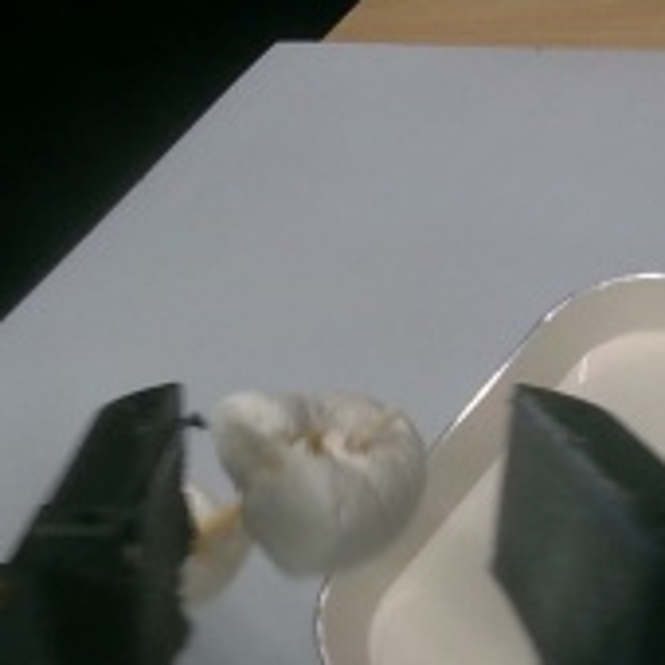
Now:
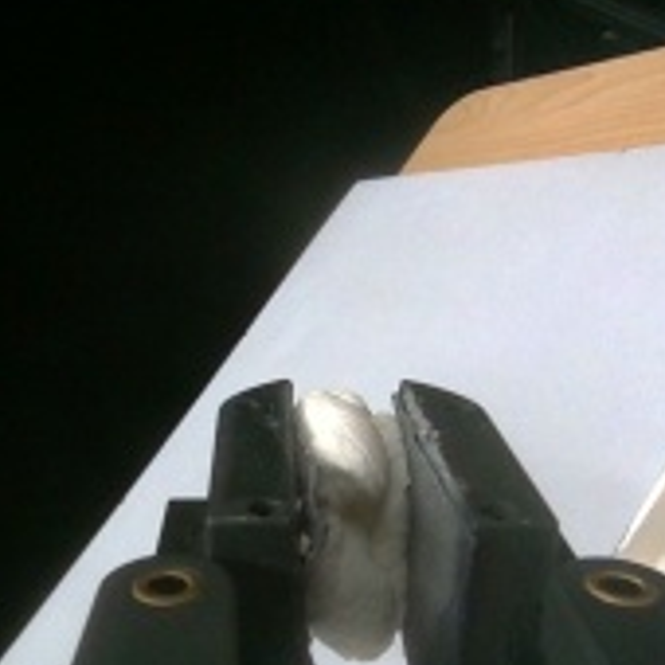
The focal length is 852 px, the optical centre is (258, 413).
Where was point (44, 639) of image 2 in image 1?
out of view
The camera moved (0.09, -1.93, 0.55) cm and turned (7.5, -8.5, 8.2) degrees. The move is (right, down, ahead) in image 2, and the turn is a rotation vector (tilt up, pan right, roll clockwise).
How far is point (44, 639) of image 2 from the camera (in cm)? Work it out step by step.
Same point in image 1: out of view, so can't triangulate
Depth by eye: about 46.2 cm
